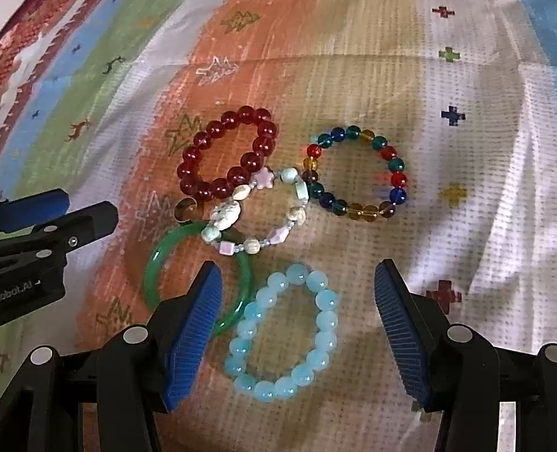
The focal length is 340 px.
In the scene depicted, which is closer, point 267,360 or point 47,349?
point 47,349

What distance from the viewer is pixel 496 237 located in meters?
0.160

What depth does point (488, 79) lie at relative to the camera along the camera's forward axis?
189 millimetres

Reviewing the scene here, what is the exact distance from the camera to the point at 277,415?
0.163 m

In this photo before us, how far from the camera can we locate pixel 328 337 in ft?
0.560

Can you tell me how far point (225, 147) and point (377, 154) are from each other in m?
0.105

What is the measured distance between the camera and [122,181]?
0.250 metres

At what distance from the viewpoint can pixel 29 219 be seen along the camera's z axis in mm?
171

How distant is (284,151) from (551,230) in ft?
0.577

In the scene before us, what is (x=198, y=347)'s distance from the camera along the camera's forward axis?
94 millimetres

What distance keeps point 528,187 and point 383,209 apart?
9.2 centimetres

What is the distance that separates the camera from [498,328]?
0.471 ft

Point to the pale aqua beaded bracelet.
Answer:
(286, 341)

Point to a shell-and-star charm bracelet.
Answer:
(258, 216)

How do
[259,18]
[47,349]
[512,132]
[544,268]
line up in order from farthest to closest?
[259,18] > [512,132] > [544,268] > [47,349]

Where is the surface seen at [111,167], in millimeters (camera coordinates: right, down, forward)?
(-141, -45, 259)

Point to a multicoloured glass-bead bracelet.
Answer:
(358, 175)

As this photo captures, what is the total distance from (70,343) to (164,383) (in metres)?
0.199

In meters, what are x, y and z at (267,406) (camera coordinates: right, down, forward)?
(-0.007, 0.099, 0.166)

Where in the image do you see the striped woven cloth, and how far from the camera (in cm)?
(554, 136), 16.2 cm

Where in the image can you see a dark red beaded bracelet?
(228, 152)

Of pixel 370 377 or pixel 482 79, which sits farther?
pixel 482 79
